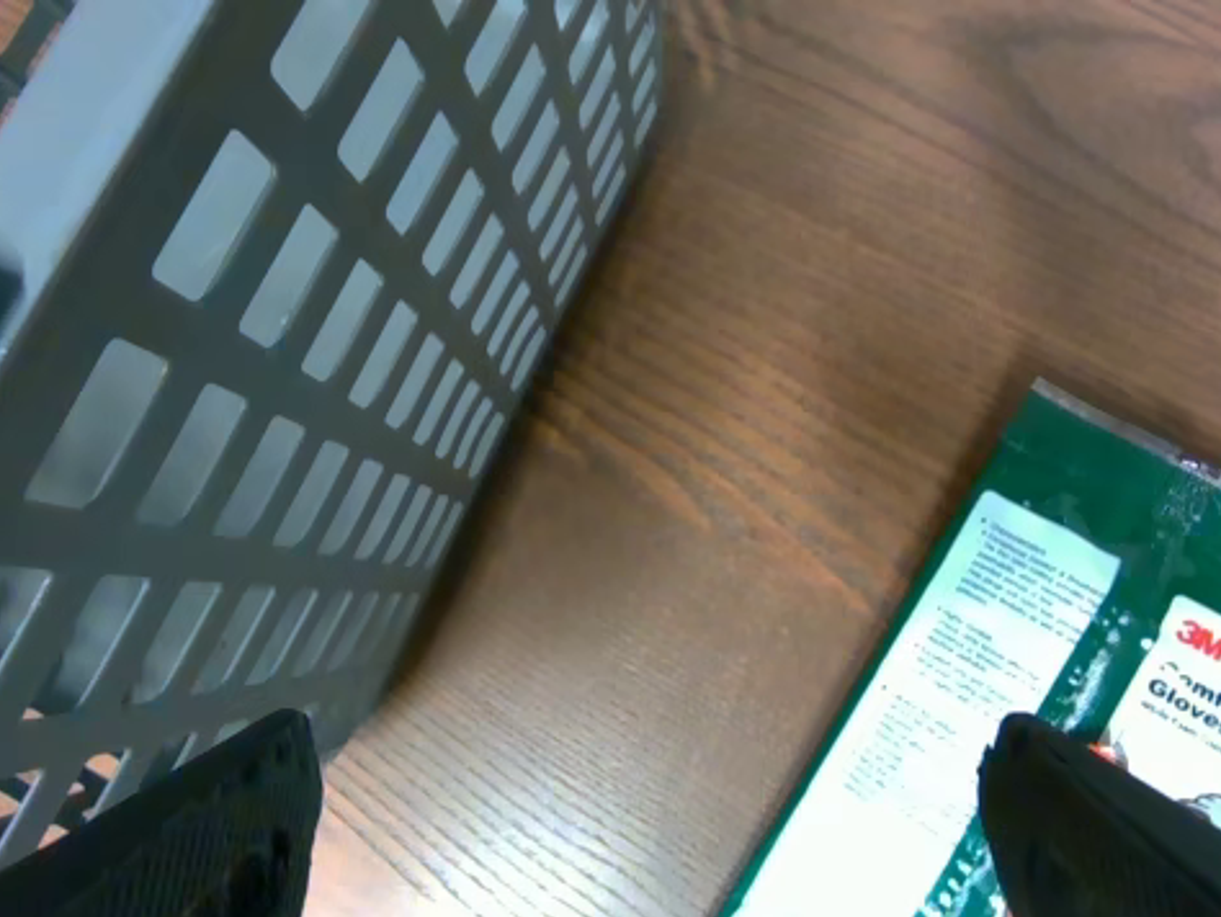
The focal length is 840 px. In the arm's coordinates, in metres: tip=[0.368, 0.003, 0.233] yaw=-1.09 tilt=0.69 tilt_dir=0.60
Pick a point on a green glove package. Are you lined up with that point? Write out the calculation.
Green glove package: pixel (1137, 604)
Going straight down, the gripper lands at: (697, 691)
Error right in the image ≈ 0.150 m
Error up in the image ≈ 0.031 m
Image right, in the arm's axes = (cos(yaw), sin(yaw)) = (cos(-1.09), sin(-1.09)) = (0.462, -0.887)
Image up, in the arm's axes = (-sin(yaw), cos(yaw)) = (0.887, 0.462)
Move = error right * image right + error up * image up = 0.150 * (0.462, -0.887) + 0.031 * (0.887, 0.462) = (0.097, -0.119) m
Goal = tip + move = (0.368, 0.003) + (0.097, -0.119) = (0.465, -0.116) m
Distance to move = sqrt(0.097^2 + (-0.119)^2) = 0.154 m
Lined up (within 0.02 m)? 0.154 >= 0.02, so no
